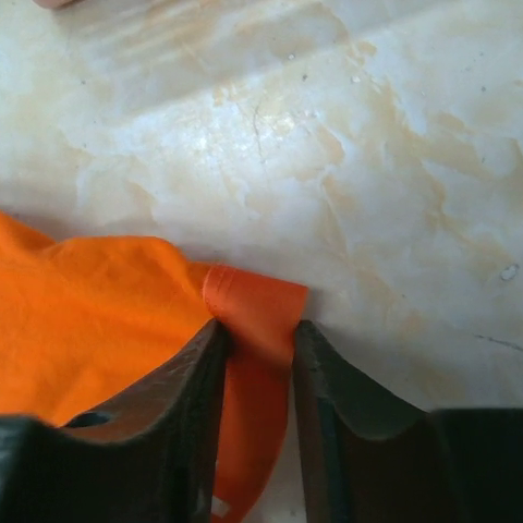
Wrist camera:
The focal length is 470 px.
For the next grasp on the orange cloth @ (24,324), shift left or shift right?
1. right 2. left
2
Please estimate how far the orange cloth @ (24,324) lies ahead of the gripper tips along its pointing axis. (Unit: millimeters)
11 mm
